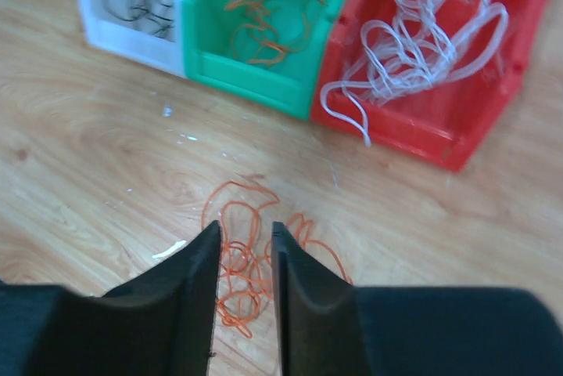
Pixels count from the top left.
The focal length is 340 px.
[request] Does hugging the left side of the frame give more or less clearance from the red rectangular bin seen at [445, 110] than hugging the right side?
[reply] More.
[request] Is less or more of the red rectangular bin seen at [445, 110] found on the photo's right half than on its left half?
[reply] More.
